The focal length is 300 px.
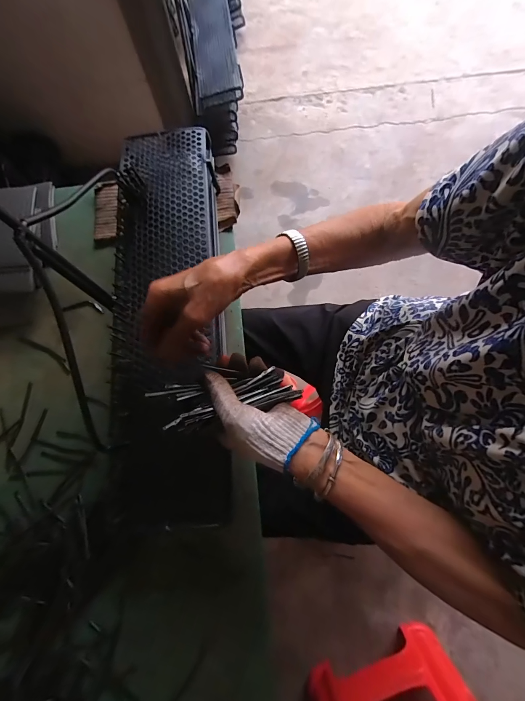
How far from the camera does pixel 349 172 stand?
1307 millimetres

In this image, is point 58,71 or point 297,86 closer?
point 58,71

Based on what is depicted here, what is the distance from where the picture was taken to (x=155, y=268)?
440 mm

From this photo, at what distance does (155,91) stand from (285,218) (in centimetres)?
66.0

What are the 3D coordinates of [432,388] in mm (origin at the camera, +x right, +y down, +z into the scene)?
(164, 37, 291)

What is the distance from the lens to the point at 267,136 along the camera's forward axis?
1.379 m

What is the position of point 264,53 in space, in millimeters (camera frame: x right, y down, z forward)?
(13, -1627, 1648)

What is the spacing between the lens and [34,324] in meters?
0.511

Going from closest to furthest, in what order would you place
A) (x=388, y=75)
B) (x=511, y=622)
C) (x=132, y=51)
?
1. (x=511, y=622)
2. (x=132, y=51)
3. (x=388, y=75)

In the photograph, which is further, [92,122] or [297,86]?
[297,86]

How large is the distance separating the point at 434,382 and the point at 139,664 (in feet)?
1.657

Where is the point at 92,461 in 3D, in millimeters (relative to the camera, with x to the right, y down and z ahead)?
(-254, 166, 450)

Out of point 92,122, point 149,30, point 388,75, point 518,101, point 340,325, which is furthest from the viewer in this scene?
point 388,75

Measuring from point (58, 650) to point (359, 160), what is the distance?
5.521 ft

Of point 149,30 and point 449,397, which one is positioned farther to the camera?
point 149,30

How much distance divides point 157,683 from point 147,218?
2.075ft

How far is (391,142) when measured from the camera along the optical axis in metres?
1.353

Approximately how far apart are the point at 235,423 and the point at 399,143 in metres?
1.593

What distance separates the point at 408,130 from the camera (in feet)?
4.495

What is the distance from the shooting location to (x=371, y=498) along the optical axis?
27.4 centimetres

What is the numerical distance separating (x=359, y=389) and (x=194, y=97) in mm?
1303

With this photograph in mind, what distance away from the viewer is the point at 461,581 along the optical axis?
0.253 m

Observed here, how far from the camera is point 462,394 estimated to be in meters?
0.266
